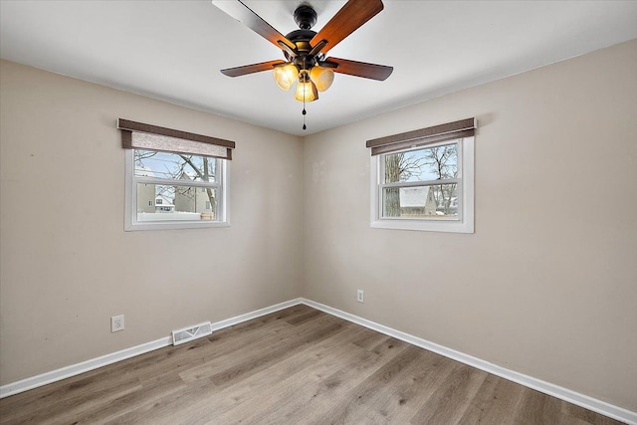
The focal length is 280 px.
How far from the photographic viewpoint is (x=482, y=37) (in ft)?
5.60

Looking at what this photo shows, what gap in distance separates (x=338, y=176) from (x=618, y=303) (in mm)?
2559

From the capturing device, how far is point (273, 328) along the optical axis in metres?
3.04

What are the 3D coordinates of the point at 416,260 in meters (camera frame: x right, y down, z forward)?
(0.96, 0.47, 2.71)

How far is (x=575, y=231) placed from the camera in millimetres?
1896

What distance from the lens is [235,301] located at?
319 cm

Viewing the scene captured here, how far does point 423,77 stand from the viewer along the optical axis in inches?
87.7

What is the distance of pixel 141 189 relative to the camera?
8.46 feet

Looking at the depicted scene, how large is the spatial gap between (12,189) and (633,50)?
4.22m

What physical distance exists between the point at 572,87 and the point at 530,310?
63.4 inches

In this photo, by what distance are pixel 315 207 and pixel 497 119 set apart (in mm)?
2218

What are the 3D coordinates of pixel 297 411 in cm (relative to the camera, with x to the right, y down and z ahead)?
(-14, 131, 181)

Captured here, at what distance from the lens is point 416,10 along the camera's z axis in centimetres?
148

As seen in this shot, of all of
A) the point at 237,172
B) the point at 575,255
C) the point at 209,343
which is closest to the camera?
the point at 575,255

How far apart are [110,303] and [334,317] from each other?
7.50ft

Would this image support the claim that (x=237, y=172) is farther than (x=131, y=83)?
Yes

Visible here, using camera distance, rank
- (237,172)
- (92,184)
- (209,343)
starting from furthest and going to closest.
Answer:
(237,172)
(209,343)
(92,184)

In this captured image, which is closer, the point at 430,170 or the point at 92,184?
the point at 92,184

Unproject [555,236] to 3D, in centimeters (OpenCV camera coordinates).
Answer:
(169, 17, 197)

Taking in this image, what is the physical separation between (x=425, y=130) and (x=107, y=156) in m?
2.81

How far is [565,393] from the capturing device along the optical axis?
1.91m

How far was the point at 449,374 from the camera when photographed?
2205mm
